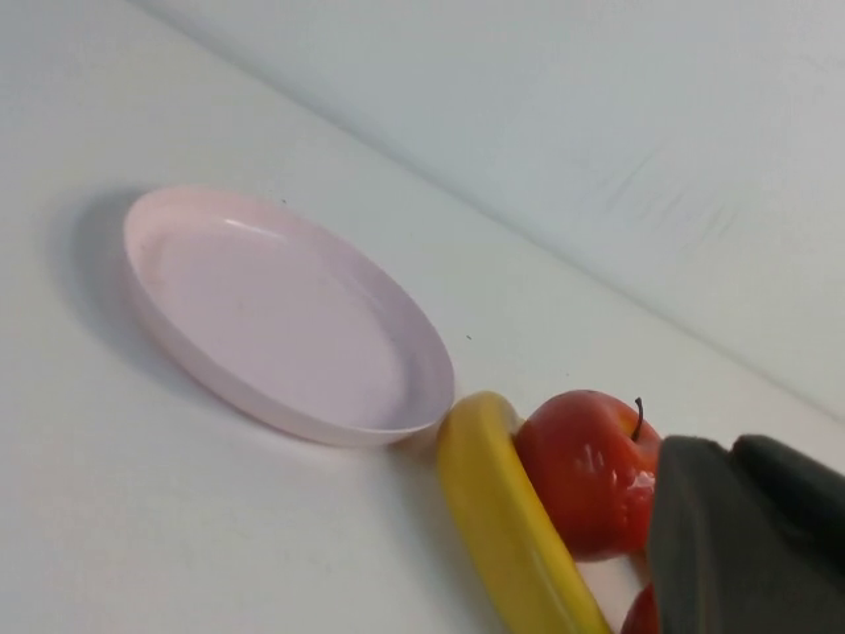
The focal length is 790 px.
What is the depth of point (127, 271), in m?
0.357
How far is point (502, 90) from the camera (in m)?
0.713
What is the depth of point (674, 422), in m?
0.609
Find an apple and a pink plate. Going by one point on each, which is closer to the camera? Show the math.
Apple: at (588, 469), depth ~ 34.9 cm
Pink plate: at (284, 311), depth ~ 42.2 cm
Compare the depths: 34.9 < 42.2
Closer to the camera: apple
